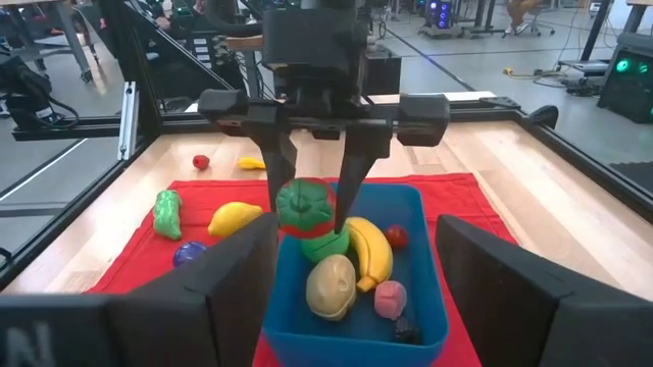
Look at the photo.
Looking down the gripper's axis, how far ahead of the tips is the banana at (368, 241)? Close to 19.0 cm.
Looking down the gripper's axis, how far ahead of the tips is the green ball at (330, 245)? Close to 18.2 cm.
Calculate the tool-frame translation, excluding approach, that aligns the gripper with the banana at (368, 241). Move the gripper 3.1 cm to the right and 11.4 cm down.
